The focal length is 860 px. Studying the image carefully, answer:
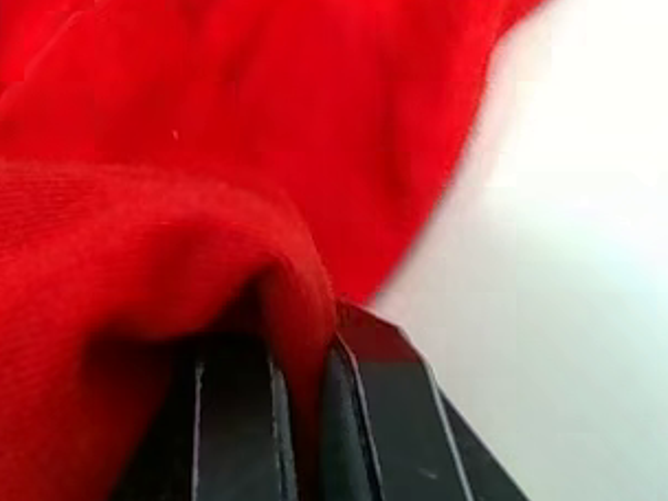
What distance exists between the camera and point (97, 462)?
0.073 meters

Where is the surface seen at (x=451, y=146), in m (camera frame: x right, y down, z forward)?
(0.018, -0.016, 0.137)

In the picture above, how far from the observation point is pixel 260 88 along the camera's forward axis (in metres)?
0.147

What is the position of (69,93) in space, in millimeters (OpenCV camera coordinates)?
(-42, -25, 134)

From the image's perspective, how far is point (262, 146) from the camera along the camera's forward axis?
0.142 metres

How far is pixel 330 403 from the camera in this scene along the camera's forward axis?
0.237 ft

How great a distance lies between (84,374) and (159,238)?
0.52 inches

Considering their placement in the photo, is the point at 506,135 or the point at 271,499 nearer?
the point at 271,499

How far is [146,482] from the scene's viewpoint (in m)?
0.063

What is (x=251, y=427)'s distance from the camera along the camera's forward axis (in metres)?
0.067

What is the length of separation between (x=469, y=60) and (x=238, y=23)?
41 millimetres

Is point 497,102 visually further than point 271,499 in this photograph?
Yes

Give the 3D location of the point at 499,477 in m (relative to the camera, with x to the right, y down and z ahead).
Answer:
(0.013, 0.018, 0.069)

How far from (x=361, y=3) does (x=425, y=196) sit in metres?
0.039

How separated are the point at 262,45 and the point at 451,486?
10.2 centimetres

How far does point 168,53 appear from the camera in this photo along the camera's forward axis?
144 mm

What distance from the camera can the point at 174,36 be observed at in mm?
145

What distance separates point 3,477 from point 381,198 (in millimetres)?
80

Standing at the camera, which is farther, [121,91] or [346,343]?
[121,91]

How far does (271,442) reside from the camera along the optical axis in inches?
2.60

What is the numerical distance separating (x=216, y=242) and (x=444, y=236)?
0.072 metres
